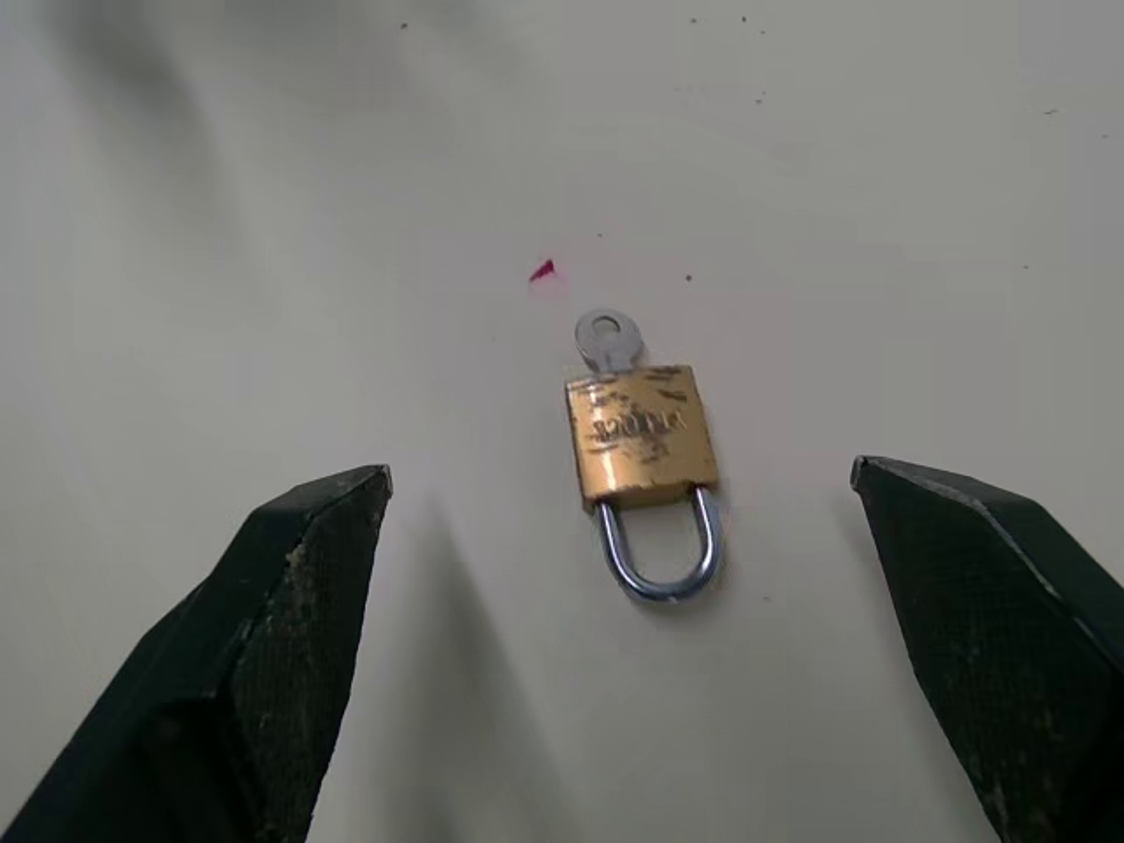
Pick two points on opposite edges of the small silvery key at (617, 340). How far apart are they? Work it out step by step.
Real size: about 1.2 cm
Endpoints: (576, 340), (643, 340)
Size in the image = 643 - 576 = 67 px
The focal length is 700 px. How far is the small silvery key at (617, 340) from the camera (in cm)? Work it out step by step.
Distance = focal length * real size / size in the image = 700 * 1.2 / 67 = 12.5 cm
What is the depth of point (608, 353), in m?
0.128
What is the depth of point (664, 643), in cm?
10.8
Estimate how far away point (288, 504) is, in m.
0.077
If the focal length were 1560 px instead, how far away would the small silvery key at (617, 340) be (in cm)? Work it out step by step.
Distance = focal length * real size / size in the image = 1560 * 1.2 / 67 = 27.9 cm
